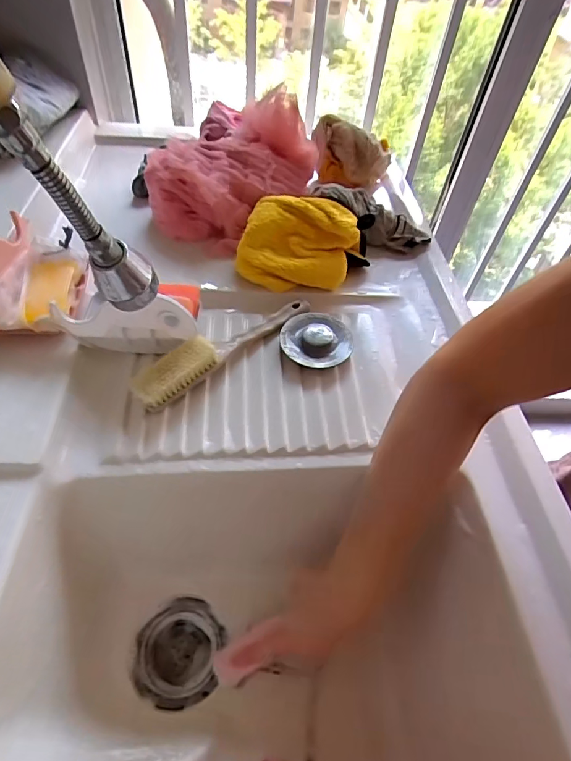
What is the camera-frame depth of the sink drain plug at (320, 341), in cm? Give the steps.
Edges: (279, 341), (353, 341)
Physical span parallel to the image plane ≈ 8.7 cm
Span in pixels = 353 - 279 = 74 px
Focal length ≈ 430 px
Distance = focal length × physical span / span in pixels = 430 × 8.7 / 74 = 50.6 cm
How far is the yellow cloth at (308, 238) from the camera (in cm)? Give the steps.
Edges: (235, 259), (365, 259)
Physical span parallel to the image plane ≈ 16.6 cm
Span in pixels = 365 - 235 = 130 px
Distance = focal length × physical span / span in pixels = 430 × 16.6 / 130 = 54.9 cm
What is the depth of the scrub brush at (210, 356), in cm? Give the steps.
Edges: (138, 399), (303, 300)
Physical span parallel to the image plane ≈ 21.6 cm
Span in pixels = √((303 - 138)² + (399 - 300)²) = 192 px
Distance = focal length × physical span / span in pixels = 430 × 21.6 / 192 = 48.4 cm
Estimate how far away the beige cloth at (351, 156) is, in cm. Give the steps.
Edges: (318, 151), (389, 151)
Physical span parallel to the image plane ≈ 11.7 cm
Span in pixels = 389 - 318 = 71 px
Distance = focal length × physical span / span in pixels = 430 × 11.7 / 71 = 70.9 cm
